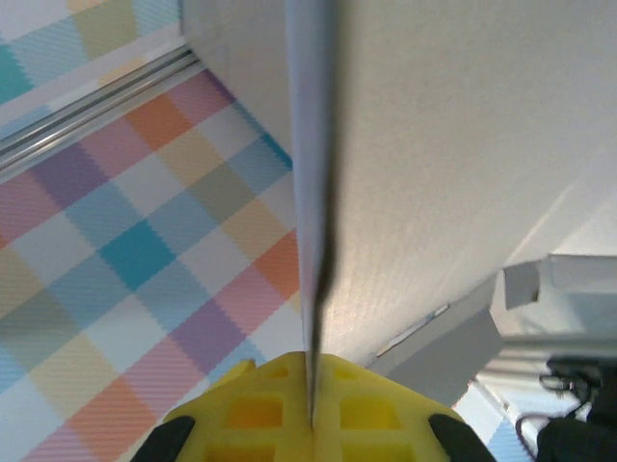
- Which is farther away in this picture, point x=590, y=367 or point x=83, y=266?
A) point x=83, y=266
B) point x=590, y=367
- A
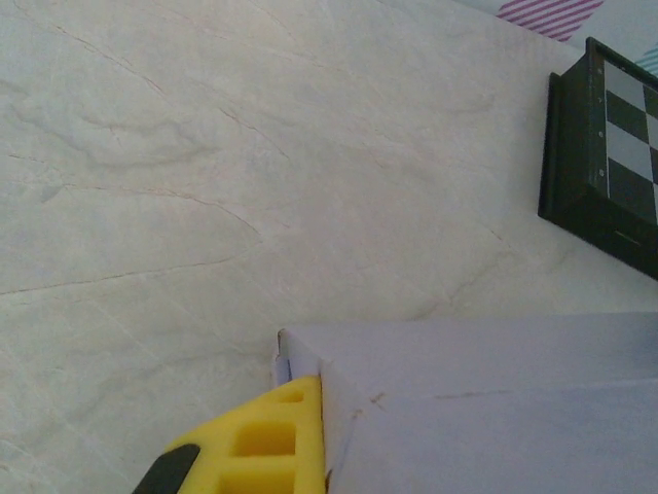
- Which is farther away in this picture, point x=159, y=27 or point x=531, y=112?
A) point x=531, y=112
B) point x=159, y=27
- A
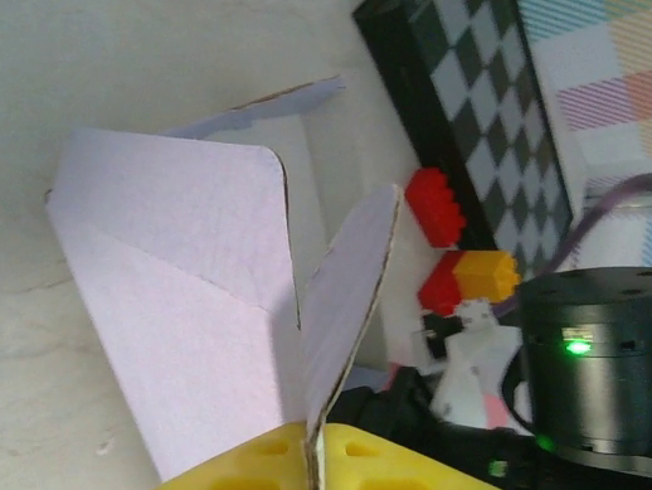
- Which is farther away in this picture, point x=534, y=236 or point x=16, y=300?
A) point x=16, y=300
B) point x=534, y=236
- B
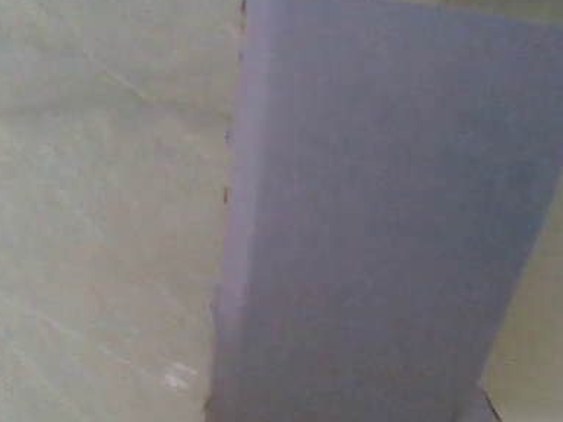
- Which is farther away in this picture, point x=43, y=247 or point x=258, y=357?
A) point x=43, y=247
B) point x=258, y=357
- A
